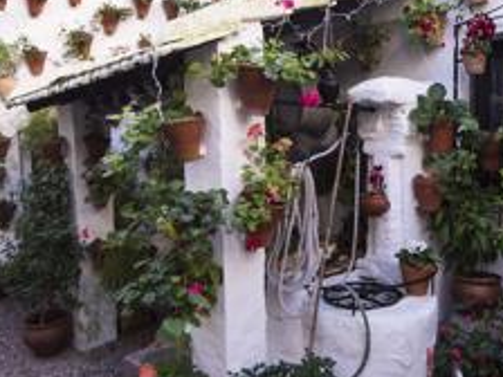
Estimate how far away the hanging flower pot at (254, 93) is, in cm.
268.5
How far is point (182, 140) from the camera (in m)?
2.645
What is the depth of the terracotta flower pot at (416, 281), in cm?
348.6
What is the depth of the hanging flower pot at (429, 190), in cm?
375.6
